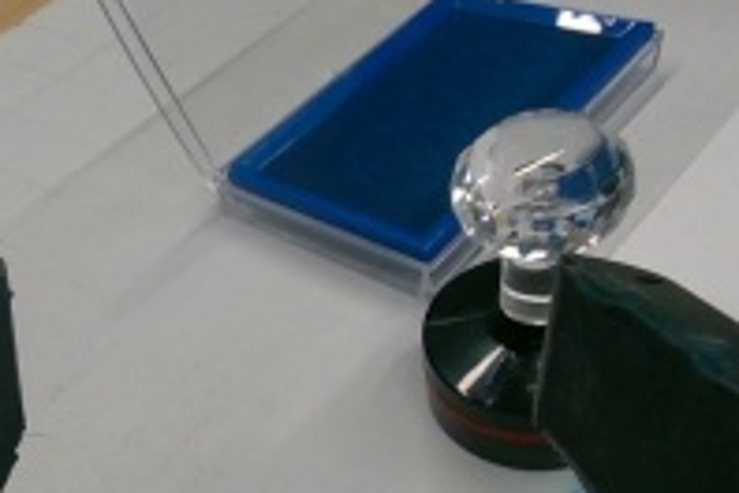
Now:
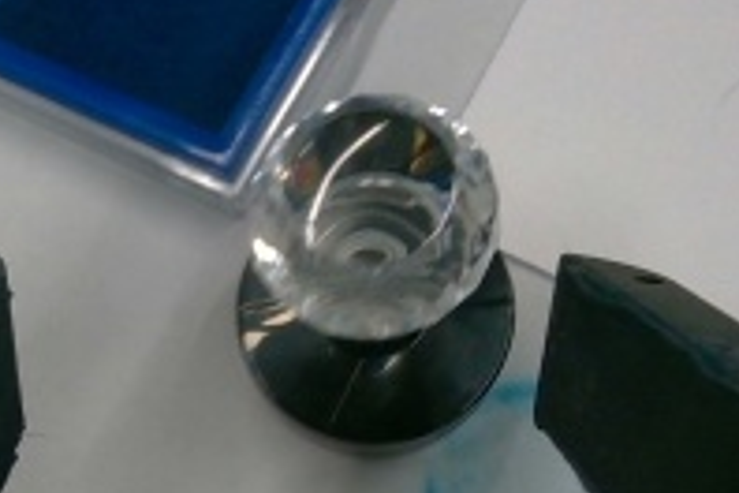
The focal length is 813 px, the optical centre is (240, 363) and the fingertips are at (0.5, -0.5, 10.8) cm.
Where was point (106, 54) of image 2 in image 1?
[347, 188]
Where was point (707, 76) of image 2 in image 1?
out of view
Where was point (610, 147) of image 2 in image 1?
out of view
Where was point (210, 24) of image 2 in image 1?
[427, 175]
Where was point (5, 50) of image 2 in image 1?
[273, 184]
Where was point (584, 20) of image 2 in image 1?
[722, 196]
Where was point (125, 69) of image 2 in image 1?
[359, 196]
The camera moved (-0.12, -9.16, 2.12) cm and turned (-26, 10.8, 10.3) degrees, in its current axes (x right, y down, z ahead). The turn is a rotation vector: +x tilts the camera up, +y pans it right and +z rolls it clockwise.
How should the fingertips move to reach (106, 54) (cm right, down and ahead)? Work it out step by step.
Match in image 1: (347, 188)
Lens distortion: small
Corrected for the turn = (347, 188) rotated by (26, -10.8, -10.3) degrees = (118, -280)
Shift in y = -280 − 54 = -334 px
Pixels from centre = -280 − 363 = -643 px
Depth = (focal length × move down − pixels from centre × move ahead) ÷ shift = (813 × (-9.16) − (-643) × 2.12) ÷ (-334) = (-7447.08 − (-1363.16)) ÷ (-334) = -6083.92 ÷ (-334) = 18.2 cm
Right of the camera = (x − centre x) × depth ÷ focal length = (106 − 240) × 18.2 ÷ 813 = -3.0 cm
Down from the camera = (y − centre y) × depth ÷ focal length = (54 − 363) × 18.2 ÷ 813 = -6.9 cm
Offset = (right, down, depth) − fingertips = (-3.0, -6.9, 18.2) − (0.5, -0.5, 10.8) = (-3.5, -6.4, 7.4) cm
Between the fingers? no
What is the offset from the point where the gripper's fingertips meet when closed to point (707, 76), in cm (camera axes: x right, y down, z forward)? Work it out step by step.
Match in image 1: out of view, so can't triangulate
Estimated depth ≈ 17.8 cm
Right of the camera = (x − centre x) × depth ÷ focal length = (707 − 240) × 17.8 ÷ 813 = 10.2 cm
Down from the camera = (y − centre y) × depth ÷ focal length = (76 − 363) × 17.8 ÷ 813 = -6.3 cm
Offset = (right, down, depth) − fingertips = (10.2, -6.3, 17.8) − (0.5, -0.5, 10.8) = (9.7, -5.8, 7.0) cm
Between the fingers? no
